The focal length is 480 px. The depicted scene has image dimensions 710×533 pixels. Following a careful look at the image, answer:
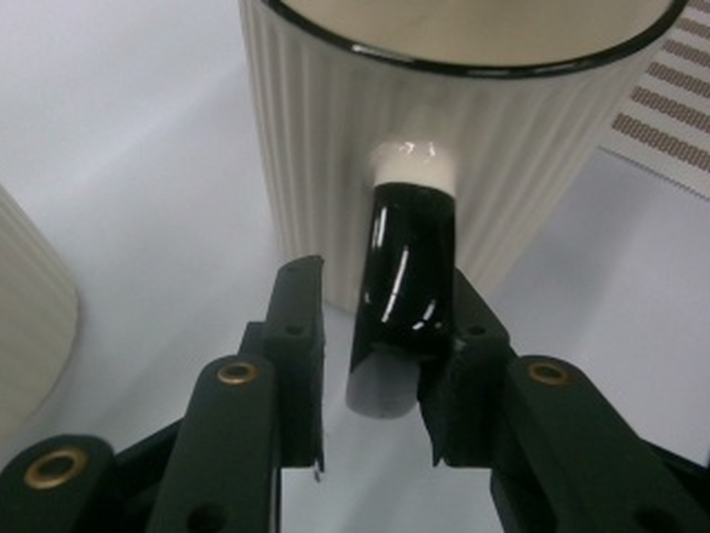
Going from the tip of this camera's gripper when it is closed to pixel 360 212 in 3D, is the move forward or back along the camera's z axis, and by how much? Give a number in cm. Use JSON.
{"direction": "back", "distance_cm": 2.1}

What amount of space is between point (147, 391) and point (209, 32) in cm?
17.8

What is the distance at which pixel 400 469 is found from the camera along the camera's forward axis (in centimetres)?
13.5

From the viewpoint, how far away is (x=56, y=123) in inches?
7.68

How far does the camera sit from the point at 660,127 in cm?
21.3

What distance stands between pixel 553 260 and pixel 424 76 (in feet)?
0.391

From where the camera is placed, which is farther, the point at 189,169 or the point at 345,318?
the point at 189,169

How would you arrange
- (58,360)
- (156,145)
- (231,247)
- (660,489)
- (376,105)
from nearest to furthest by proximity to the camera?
(660,489)
(376,105)
(58,360)
(231,247)
(156,145)

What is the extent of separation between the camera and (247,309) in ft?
0.513

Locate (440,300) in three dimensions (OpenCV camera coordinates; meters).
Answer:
(0.011, 0.005, 0.065)

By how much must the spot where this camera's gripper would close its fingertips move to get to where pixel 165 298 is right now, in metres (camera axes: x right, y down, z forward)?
(-0.065, 0.003, 0.043)

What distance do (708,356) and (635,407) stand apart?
1.29 inches

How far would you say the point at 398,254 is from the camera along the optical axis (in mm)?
66

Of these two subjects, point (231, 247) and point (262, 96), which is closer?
point (262, 96)

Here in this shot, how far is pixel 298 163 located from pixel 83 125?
152 millimetres

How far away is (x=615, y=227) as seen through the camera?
18.4 cm

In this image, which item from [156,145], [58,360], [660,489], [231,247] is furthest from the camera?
[156,145]

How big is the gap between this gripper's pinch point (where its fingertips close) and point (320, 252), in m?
0.015

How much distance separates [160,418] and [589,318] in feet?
0.455

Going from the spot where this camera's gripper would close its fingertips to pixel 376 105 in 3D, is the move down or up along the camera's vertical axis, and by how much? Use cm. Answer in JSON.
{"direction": "up", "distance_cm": 3.4}

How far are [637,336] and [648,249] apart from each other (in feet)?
0.120

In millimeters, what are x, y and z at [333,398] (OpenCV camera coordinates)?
(-6, 39, 141)

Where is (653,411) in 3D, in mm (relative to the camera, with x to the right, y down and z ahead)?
(88, 43, 149)

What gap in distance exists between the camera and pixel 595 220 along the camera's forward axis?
7.27 inches

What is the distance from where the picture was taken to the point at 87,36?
0.741ft

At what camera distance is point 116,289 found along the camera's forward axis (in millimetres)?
157

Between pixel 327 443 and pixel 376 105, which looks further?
pixel 327 443
